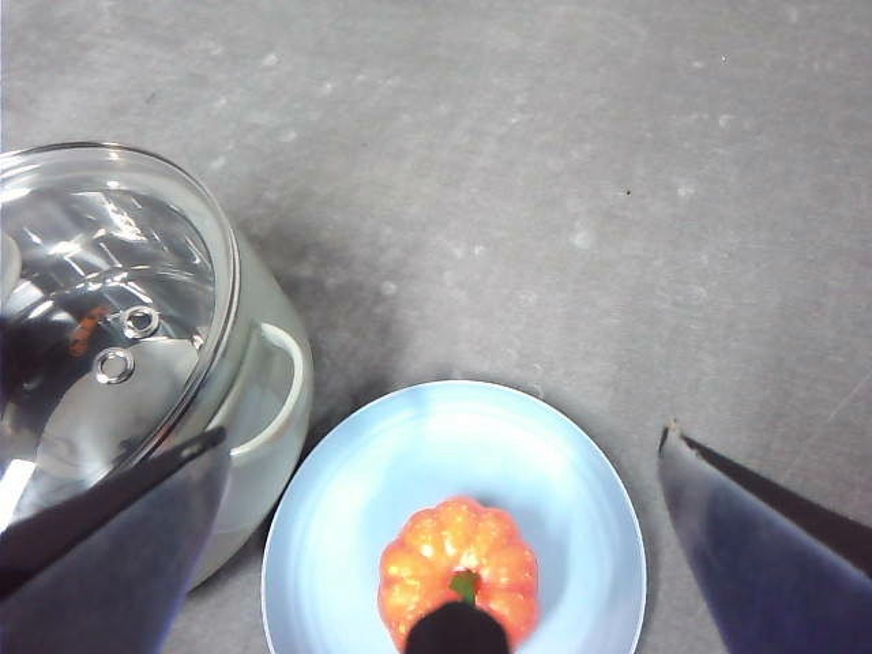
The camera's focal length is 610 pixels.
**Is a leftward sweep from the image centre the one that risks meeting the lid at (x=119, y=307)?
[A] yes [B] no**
A

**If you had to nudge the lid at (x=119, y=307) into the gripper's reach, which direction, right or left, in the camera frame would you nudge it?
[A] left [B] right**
B

